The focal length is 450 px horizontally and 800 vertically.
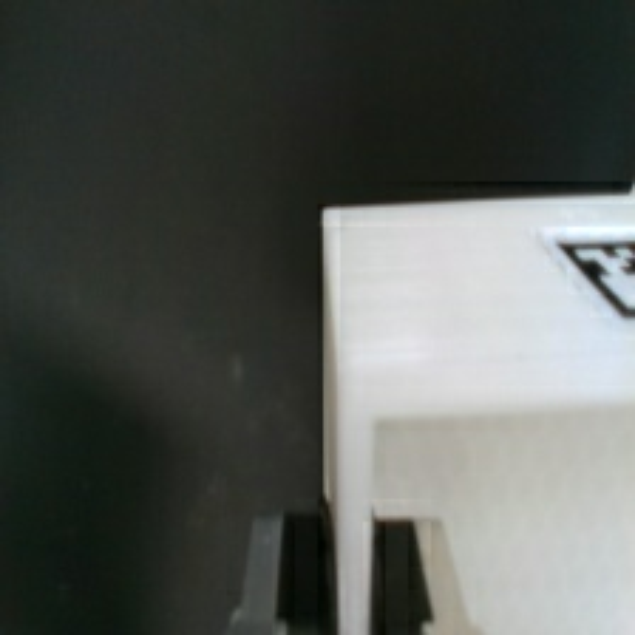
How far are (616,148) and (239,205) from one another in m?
0.14

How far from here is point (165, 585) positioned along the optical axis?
177 mm

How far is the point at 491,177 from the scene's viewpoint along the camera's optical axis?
0.16m

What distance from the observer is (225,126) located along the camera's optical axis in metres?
0.14

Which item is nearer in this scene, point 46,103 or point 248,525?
point 46,103

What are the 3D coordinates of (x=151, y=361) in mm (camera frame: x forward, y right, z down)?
(155, -59, 10)

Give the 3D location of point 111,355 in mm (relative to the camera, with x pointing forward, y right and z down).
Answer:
(151, -71, 8)

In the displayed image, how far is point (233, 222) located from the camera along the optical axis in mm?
148

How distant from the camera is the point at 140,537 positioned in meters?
0.17

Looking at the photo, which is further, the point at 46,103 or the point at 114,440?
the point at 114,440

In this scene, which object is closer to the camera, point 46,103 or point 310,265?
point 46,103

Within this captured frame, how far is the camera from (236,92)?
139mm

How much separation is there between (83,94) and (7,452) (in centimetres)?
7.5

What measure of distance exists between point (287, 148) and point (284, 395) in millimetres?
52

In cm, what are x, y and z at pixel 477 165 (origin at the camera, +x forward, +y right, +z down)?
(15.9, 5.5, -2.9)

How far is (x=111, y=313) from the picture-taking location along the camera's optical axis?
148 mm

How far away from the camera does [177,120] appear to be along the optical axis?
0.14m

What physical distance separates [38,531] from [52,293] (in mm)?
53

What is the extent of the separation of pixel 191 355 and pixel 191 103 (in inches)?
1.92

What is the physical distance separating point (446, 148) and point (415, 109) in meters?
0.01

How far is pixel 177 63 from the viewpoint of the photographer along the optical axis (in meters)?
0.14
